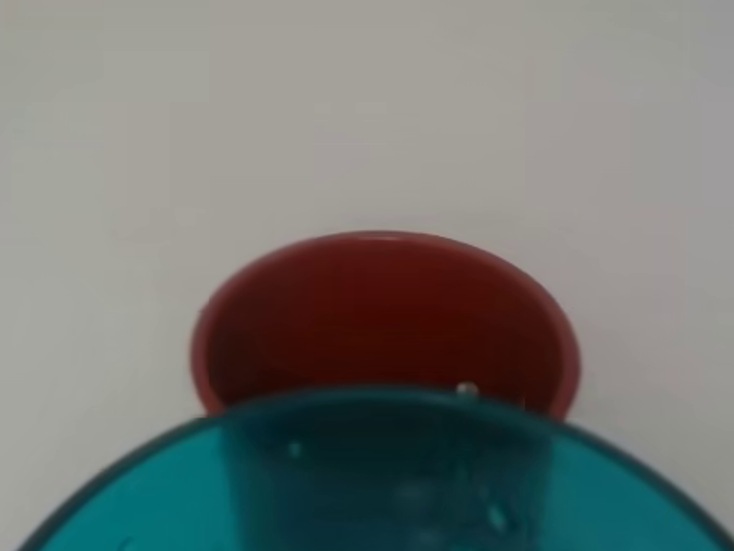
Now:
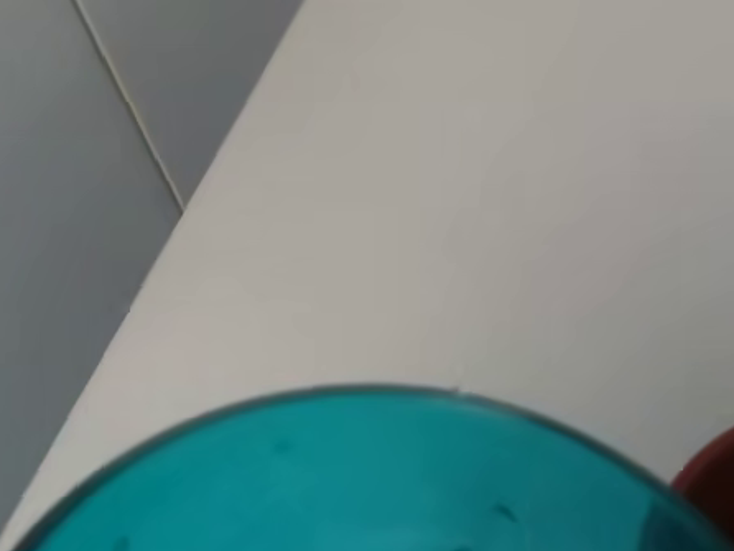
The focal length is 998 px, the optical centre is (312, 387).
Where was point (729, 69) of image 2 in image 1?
[296, 99]
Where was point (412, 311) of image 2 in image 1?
[7, 270]
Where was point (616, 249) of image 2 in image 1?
[201, 222]
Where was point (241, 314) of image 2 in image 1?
out of view
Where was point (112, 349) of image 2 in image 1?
out of view
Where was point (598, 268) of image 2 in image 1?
[185, 237]
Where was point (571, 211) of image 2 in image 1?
[162, 194]
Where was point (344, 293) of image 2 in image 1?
out of view
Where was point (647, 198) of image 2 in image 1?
[228, 186]
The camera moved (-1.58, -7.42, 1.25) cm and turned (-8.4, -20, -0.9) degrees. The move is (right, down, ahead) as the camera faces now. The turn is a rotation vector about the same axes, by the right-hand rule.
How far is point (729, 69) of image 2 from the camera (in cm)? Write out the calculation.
In image 1: (296, 99)
Lens distortion: small
Without the rotation = (296, 99) rotated by (8.4, 20, 0.9) degrees = (674, -90)
Disparity in y = -90 - 69 = -159 px
Pixels from centre = -90 - 387 = -477 px
Depth = (focal length × move down - pixels from centre × move ahead) / disparity = (998 × (-7.42) - (-477) × 1.25) / (-159) = (-7405.16 - (-596.25)) / (-159) = -6808.91 / (-159) = 42.8 cm
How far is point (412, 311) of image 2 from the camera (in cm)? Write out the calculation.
In image 1: (7, 270)
Lens distortion: small
Without the rotation = (7, 270) rotated by (8.4, 20, 0.9) degrees = (365, 123)
Disparity in y = 123 - 311 = -188 px
Pixels from centre = 123 - 387 = -264 px
Depth = (focal length × move down - pixels from centre × move ahead) / disparity = (998 × (-7.42) - (-264) × 1.25) / (-188) = (-7405.16 - (-330)) / (-188) = -7075.16 / (-188) = 37.6 cm
